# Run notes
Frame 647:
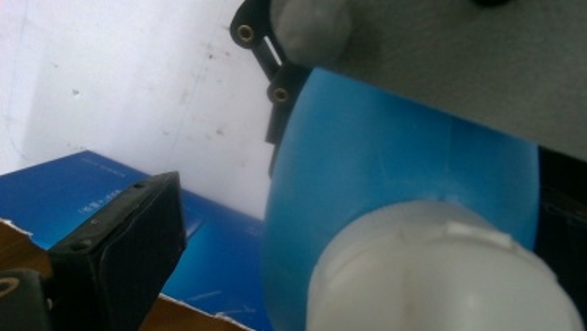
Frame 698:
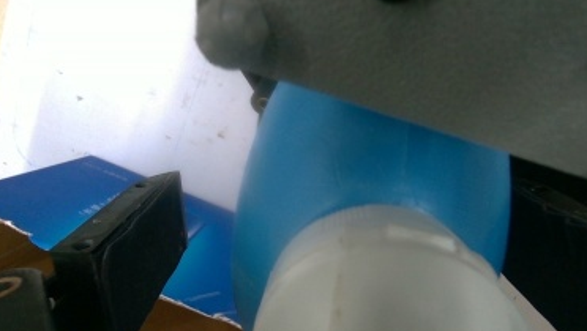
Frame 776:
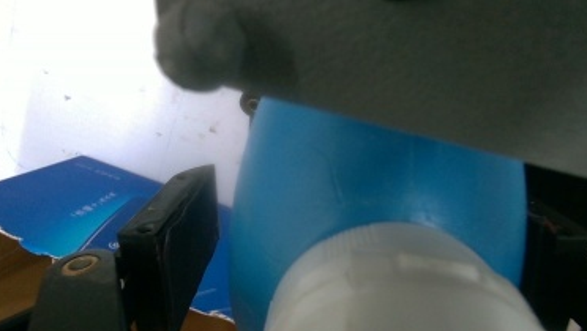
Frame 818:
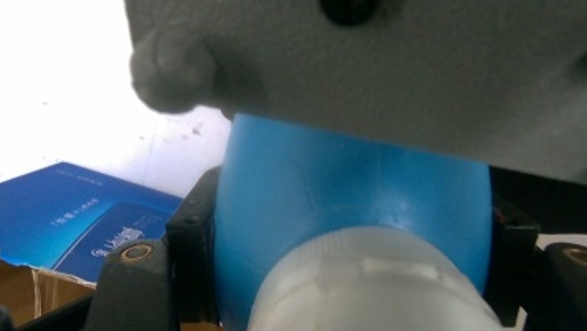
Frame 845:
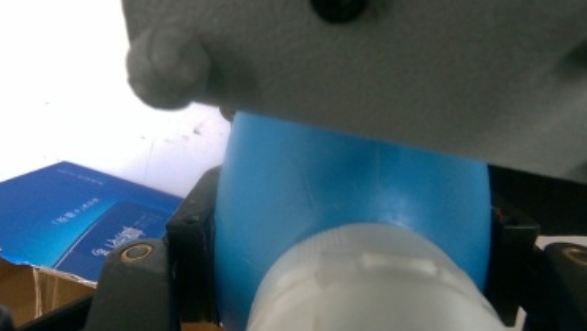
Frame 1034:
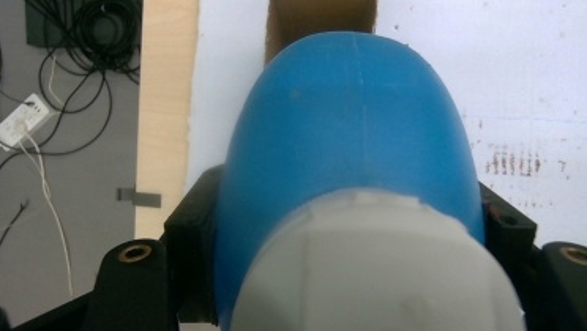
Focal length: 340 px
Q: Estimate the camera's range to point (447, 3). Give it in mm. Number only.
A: 455
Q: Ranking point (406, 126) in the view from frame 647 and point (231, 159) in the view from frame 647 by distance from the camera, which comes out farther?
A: point (231, 159) in the view from frame 647
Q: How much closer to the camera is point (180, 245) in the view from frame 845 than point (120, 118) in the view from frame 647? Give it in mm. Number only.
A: 290
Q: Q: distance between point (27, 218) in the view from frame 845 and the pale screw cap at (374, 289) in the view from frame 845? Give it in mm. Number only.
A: 297
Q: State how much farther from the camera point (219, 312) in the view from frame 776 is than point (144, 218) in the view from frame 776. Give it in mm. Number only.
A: 149
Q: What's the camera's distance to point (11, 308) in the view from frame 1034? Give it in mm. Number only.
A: 1292
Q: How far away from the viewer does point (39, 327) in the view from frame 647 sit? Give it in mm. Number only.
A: 60
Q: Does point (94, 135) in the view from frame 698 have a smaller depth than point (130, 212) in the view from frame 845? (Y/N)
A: N
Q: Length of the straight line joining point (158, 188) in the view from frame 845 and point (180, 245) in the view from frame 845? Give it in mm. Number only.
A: 324
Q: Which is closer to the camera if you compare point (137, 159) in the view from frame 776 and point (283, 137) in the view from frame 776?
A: point (283, 137) in the view from frame 776
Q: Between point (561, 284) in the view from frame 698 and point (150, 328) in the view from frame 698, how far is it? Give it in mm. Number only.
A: 340
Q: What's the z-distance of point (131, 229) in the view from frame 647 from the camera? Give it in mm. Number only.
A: 84
